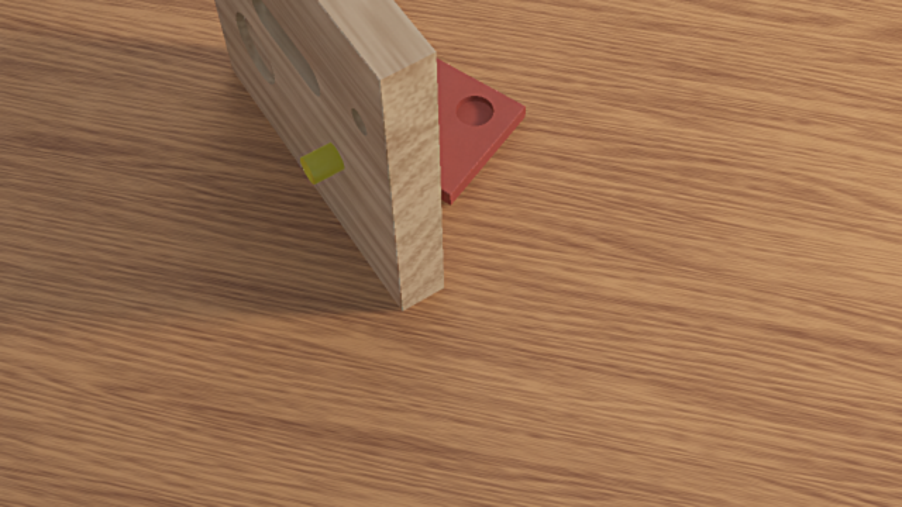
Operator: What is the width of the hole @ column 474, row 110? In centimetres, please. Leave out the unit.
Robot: 2.2
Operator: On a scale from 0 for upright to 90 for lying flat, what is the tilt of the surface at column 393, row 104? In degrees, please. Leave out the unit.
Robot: 0
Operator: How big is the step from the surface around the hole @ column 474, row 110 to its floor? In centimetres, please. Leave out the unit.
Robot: 0.5
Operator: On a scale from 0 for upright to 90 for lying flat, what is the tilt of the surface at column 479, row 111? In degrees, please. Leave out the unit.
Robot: 89
